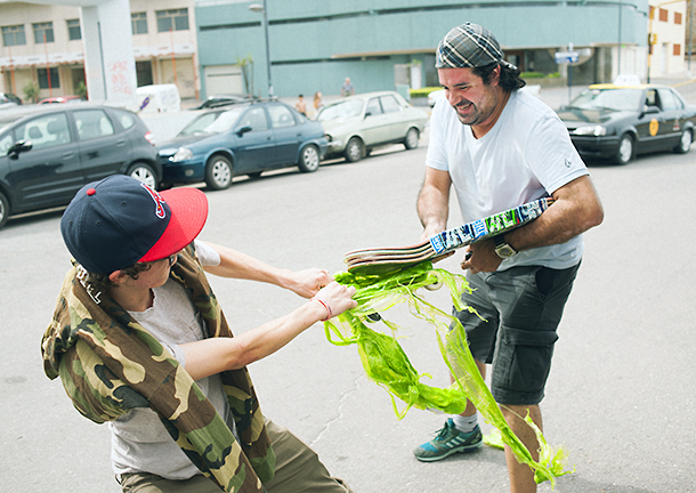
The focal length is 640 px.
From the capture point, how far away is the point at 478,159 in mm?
2855

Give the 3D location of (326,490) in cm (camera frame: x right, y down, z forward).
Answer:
(-8, 90, 235)

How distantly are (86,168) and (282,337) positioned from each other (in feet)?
32.3

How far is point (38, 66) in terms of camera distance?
56.8 metres

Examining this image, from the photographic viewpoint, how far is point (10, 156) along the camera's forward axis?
992cm

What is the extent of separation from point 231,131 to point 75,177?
3652mm

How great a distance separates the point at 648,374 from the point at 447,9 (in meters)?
50.3

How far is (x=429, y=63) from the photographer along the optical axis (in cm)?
5125

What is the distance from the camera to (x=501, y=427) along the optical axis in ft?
8.32

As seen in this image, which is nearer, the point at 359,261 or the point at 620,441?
the point at 359,261

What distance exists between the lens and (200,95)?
56.0 meters

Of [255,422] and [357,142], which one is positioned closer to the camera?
[255,422]

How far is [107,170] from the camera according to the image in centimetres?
1121

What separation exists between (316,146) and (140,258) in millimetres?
13495

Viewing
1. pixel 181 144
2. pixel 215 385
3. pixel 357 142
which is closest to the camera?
pixel 215 385

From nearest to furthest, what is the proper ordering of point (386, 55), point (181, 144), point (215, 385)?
point (215, 385)
point (181, 144)
point (386, 55)

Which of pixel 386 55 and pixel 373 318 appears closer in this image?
pixel 373 318

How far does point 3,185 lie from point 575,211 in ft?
31.5

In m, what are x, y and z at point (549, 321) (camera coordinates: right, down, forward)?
(0.88, 0.33, 2.80)

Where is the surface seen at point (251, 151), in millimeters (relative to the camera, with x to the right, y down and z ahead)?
(-2054, -2030, 13562)

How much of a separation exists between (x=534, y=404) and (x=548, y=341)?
0.94 feet

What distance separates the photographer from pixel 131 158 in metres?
11.6

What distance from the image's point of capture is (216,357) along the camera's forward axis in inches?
79.4
